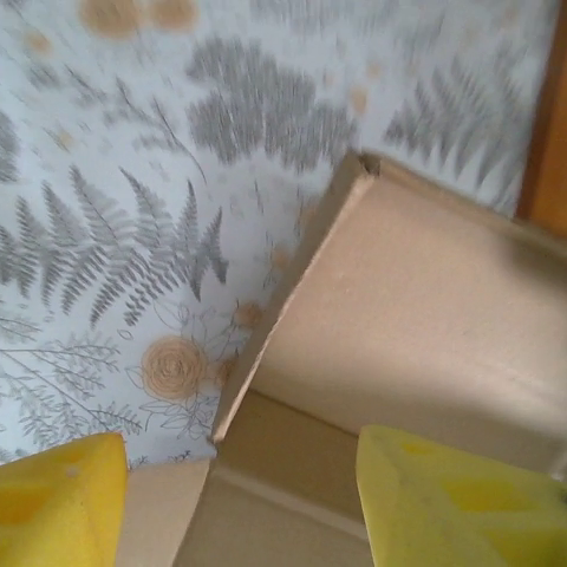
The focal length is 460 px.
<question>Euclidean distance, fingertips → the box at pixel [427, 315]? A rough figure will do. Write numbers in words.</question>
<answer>Eight inches</answer>
